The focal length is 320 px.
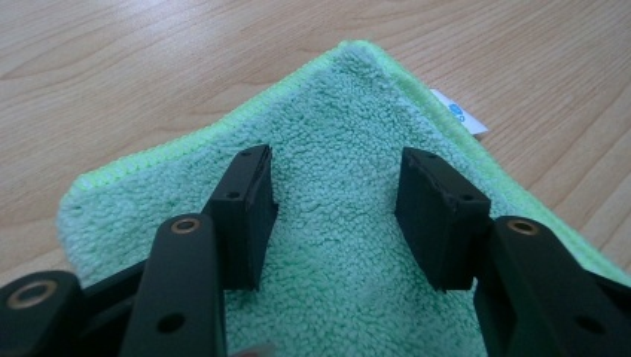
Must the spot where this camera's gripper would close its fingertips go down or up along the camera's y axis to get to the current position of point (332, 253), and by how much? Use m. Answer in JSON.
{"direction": "down", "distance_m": 0.020}

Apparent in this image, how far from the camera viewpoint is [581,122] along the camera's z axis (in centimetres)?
13.4

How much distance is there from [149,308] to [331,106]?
0.277 ft

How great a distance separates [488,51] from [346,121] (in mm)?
85

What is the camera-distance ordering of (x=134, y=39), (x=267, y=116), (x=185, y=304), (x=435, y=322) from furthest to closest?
(x=134, y=39) → (x=267, y=116) → (x=435, y=322) → (x=185, y=304)

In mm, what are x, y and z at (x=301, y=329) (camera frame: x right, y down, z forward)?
(-4, 40, 86)

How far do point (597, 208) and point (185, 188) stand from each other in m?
0.147

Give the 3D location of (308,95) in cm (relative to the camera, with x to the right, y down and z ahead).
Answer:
(-0.2, -3.0, 11.6)

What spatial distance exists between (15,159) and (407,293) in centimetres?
13.6

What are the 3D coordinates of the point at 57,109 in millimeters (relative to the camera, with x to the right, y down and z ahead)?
(-96, -26, 118)

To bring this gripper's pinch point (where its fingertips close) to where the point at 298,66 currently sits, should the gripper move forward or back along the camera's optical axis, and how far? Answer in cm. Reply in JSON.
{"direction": "forward", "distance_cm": 2.2}

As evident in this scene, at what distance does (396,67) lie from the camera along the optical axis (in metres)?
0.125

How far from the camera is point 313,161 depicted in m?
0.106

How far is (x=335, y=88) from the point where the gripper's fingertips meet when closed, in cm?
3.5

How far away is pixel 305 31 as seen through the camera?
0.142 metres

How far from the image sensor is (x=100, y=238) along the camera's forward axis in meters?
0.092

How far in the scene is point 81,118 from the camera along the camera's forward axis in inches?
4.64

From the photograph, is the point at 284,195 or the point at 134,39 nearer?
the point at 284,195

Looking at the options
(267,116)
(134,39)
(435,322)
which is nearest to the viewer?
(435,322)

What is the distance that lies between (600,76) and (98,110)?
212 mm

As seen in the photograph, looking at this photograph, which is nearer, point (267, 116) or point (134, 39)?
point (267, 116)

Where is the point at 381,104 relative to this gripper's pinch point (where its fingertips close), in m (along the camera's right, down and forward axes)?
(0.014, -0.028, 0.004)

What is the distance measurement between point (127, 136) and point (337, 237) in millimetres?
84

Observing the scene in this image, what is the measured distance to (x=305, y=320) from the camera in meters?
0.087

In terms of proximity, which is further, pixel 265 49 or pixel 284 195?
pixel 265 49

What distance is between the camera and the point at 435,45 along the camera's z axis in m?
0.144

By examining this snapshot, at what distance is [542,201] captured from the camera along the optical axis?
0.390 feet
